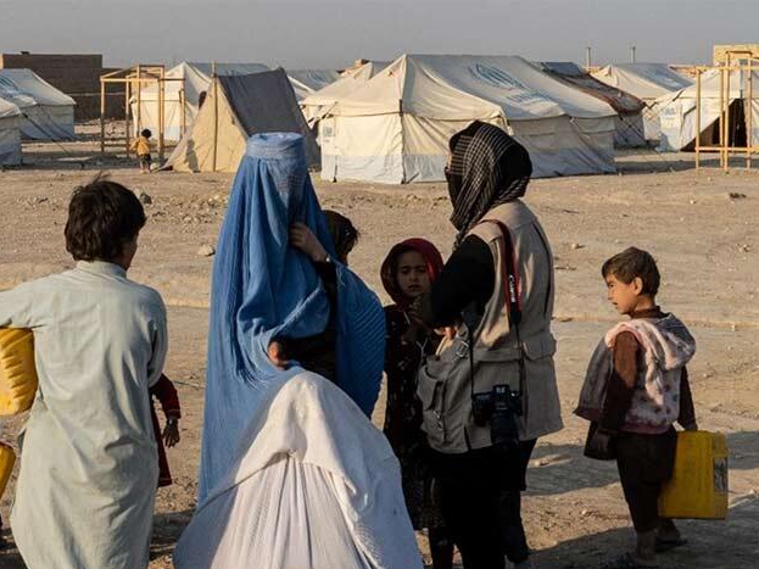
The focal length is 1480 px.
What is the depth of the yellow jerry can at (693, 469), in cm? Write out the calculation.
Endpoints: (693, 430), (693, 520)
Actual size: about 33.9 cm
Size in the image = 520 - 430 = 90 px
Depth = focal length * actual size / size in the image = 1480 * 33.9 / 90 = 557.5 cm
